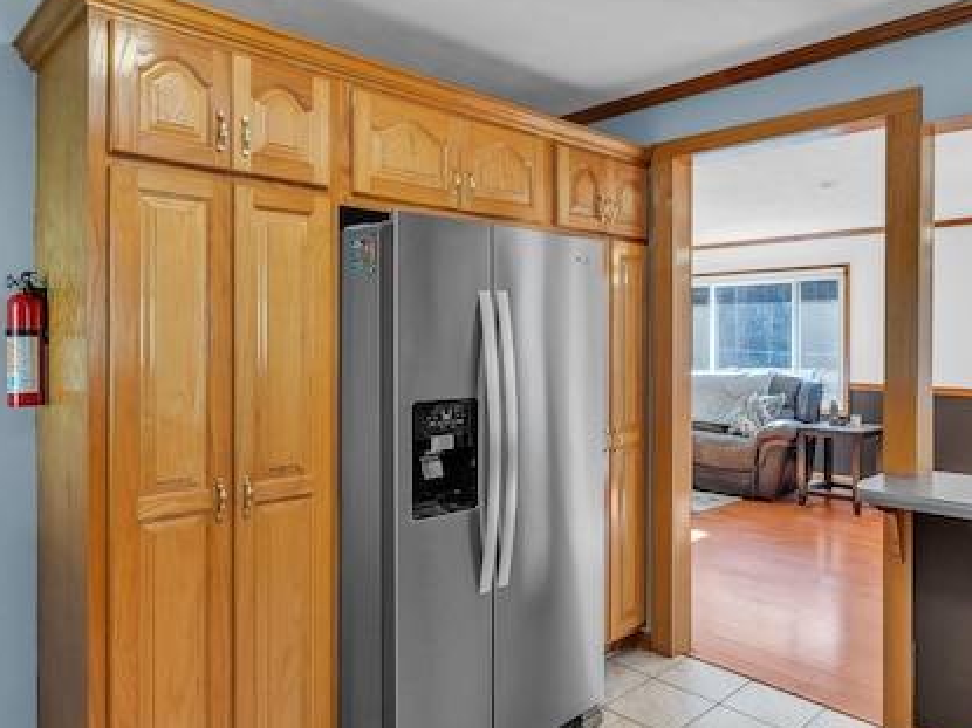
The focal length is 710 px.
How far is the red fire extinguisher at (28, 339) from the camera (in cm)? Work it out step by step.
Opposite edges: (25, 270), (25, 407)
Real size: about 37.6 cm
Size in the image = 407 - 270 = 137 px
Distance from the camera = focal length * real size / size in the image = 710 * 37.6 / 137 = 194.9 cm
